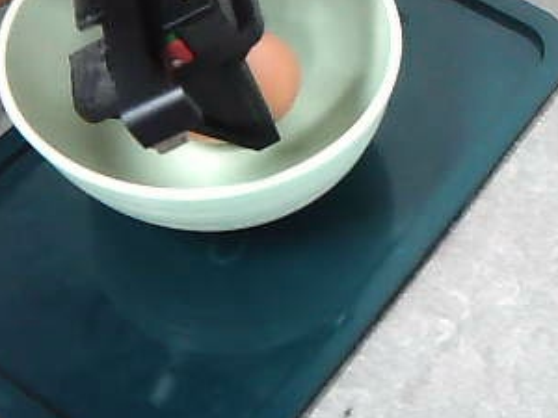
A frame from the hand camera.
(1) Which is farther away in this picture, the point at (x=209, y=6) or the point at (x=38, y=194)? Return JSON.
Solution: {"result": "point at (x=38, y=194)"}
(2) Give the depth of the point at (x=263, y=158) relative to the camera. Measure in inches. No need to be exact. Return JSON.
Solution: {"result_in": 13}
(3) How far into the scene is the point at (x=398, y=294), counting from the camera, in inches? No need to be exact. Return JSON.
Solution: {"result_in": 12}
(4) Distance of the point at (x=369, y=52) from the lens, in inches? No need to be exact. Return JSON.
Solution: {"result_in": 12}
